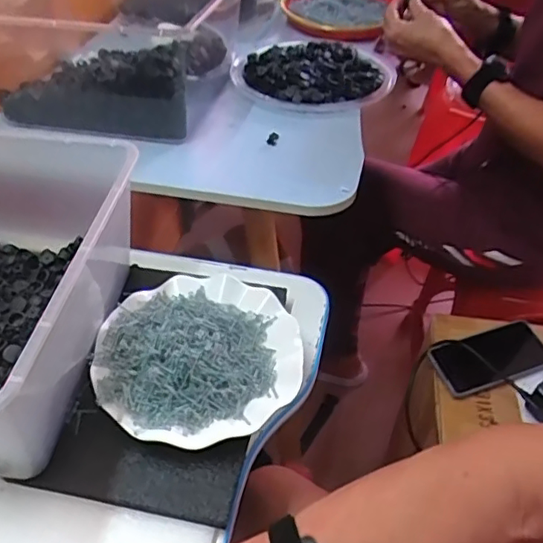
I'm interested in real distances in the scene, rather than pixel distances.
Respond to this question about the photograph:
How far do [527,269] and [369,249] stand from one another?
27.6 centimetres

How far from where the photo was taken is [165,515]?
1.450 feet

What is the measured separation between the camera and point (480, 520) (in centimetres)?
35.8

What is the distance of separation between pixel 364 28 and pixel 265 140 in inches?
15.99

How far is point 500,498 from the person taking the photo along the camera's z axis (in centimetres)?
35.4

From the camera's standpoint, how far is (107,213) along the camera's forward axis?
1.509 feet

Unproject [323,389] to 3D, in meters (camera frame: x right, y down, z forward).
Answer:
(0.118, 0.269, 1.303)

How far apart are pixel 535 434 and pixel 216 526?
0.240 meters

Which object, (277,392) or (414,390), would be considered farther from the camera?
(414,390)

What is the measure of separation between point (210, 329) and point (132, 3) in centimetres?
80.3

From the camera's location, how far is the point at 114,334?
0.519m

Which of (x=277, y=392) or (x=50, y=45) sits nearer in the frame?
(x=277, y=392)

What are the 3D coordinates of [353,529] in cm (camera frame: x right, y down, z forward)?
(5.3, 16.6, 36.6)

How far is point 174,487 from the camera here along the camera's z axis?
45.2cm

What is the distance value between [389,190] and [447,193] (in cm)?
9.3

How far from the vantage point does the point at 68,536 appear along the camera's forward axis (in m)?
0.431

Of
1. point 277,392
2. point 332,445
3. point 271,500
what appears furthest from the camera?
point 332,445

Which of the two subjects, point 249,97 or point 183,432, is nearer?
point 183,432

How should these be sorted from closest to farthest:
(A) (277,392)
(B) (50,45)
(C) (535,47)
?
(A) (277,392)
(C) (535,47)
(B) (50,45)

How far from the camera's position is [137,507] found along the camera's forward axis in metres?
0.444

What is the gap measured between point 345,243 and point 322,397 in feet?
1.290

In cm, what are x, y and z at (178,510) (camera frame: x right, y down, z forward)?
(-7.2, 18.5, 44.2)

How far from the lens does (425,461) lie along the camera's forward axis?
1.270ft
